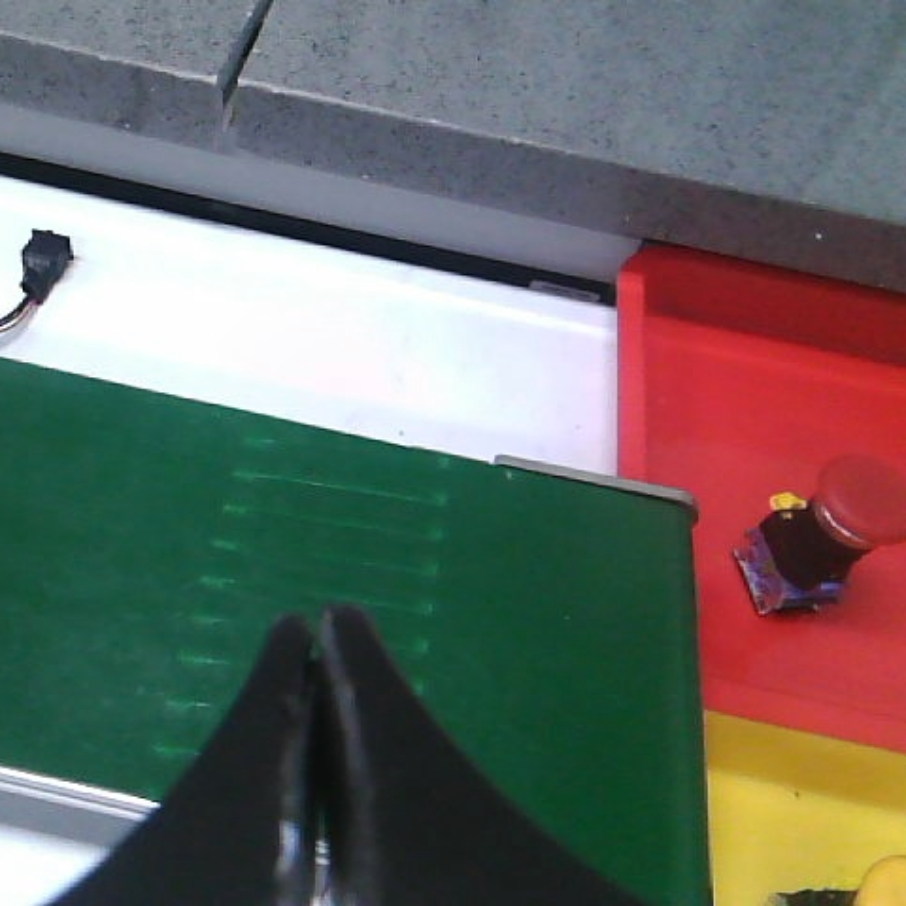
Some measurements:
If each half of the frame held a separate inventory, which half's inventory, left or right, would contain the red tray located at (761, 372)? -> Right
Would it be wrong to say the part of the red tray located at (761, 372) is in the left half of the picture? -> Yes
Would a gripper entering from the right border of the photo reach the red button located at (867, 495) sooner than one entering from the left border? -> Yes
